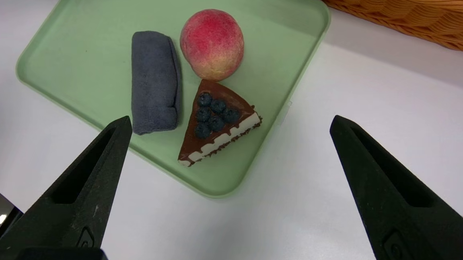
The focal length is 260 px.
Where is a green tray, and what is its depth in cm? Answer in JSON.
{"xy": [74, 62], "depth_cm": 37.7}
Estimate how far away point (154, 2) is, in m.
0.373
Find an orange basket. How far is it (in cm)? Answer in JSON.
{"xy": [419, 11], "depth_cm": 24.5}
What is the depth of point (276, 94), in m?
0.302
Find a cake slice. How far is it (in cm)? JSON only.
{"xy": [224, 118], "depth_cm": 25.9}
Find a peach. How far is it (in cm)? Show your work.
Pixel: (211, 35)
Edge pixels: (193, 14), (232, 73)
Apparent size = √((232 − 193)² + (73 − 14)²) = 71 px
Actual size ≈ 7.4 cm
Distance = focal length × actual size / apparent size = 260 × 7.4 / 71 = 27.1 cm
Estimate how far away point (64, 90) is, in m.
0.368
